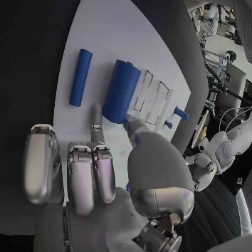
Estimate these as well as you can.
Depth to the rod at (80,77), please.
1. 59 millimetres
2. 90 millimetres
2.

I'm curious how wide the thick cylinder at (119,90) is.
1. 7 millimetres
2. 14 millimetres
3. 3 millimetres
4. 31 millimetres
4.

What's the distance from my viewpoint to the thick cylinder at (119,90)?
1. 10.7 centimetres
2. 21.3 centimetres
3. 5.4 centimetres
1.

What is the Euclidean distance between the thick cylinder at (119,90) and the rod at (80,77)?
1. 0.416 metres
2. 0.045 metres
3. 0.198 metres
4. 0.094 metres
2.

